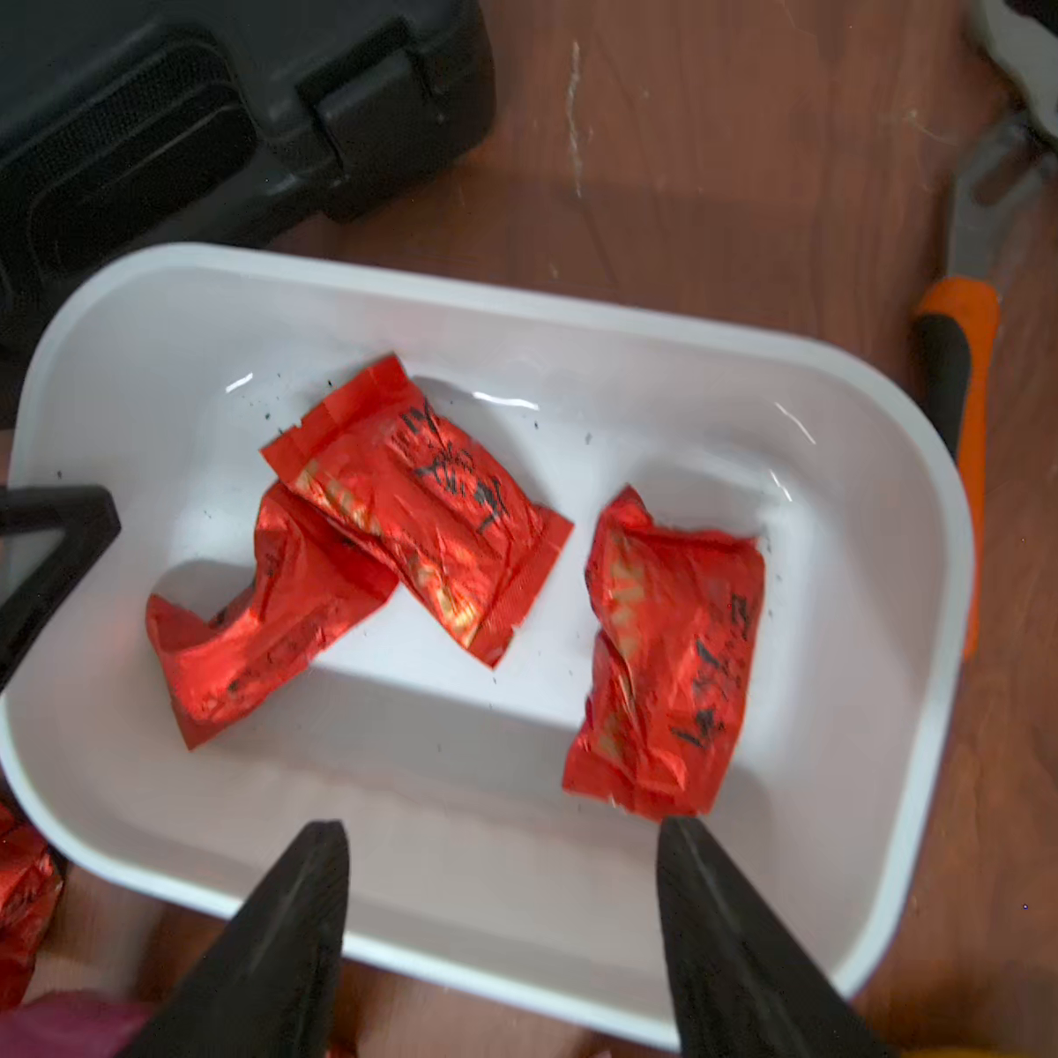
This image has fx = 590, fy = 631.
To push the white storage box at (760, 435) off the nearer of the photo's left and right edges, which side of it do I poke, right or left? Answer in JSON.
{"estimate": "left"}
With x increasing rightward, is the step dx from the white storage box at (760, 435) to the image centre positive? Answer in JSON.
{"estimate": "no"}
